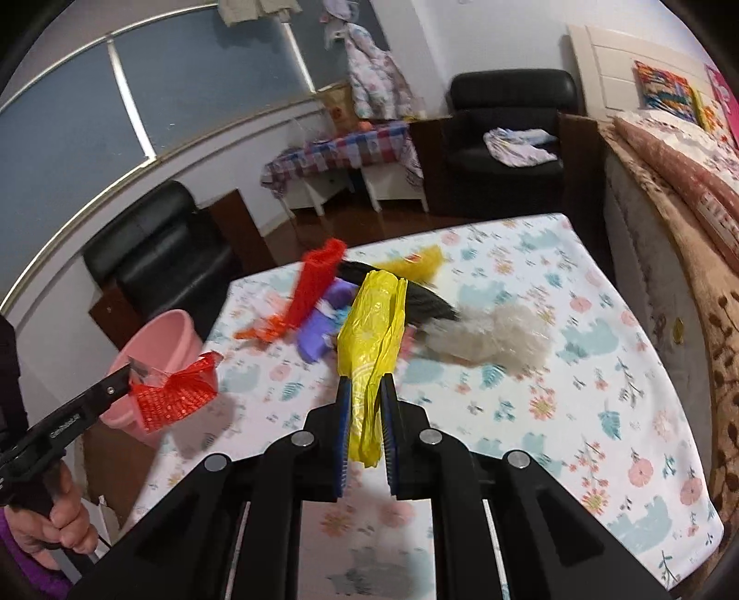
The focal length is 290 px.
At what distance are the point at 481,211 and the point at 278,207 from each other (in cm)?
162.5

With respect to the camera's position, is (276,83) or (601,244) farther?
(276,83)

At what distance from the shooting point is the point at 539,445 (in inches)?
5.91

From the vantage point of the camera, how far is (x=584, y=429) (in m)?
0.143

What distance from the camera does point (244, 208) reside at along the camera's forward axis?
120.1cm

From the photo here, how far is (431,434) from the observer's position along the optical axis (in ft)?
0.263

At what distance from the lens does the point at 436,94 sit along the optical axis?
141.2cm

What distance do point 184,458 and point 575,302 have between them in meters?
0.423

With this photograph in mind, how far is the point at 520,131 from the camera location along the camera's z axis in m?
1.082

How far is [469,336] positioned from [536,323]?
0.054m

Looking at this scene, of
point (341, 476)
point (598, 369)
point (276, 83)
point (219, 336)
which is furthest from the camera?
point (276, 83)

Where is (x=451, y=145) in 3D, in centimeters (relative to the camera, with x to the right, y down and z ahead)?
(40.9, -80.7, 115.6)

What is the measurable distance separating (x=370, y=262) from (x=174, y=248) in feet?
4.806

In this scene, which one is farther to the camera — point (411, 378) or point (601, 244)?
point (601, 244)

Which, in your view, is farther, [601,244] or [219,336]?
[601,244]

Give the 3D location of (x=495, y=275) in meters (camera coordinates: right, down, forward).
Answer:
(0.140, -0.041, 0.286)

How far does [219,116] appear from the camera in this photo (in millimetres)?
1480

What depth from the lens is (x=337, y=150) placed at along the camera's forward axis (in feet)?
4.957

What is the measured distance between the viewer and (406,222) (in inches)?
60.53

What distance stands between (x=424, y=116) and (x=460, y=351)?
1.393 m

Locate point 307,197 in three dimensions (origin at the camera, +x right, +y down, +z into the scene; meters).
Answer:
(-0.445, -0.874, 1.991)

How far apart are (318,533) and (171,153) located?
205.4cm

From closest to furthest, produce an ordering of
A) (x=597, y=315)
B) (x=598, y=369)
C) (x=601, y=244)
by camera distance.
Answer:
(x=598, y=369), (x=597, y=315), (x=601, y=244)
